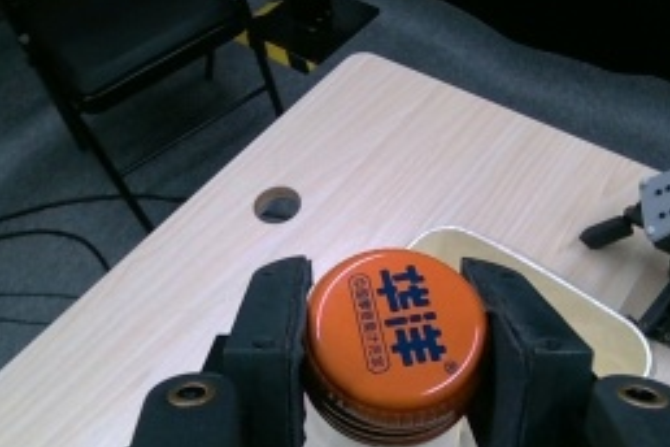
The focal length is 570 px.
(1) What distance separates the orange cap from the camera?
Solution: about 8.8 centimetres
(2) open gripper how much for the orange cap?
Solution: about 2.6 centimetres
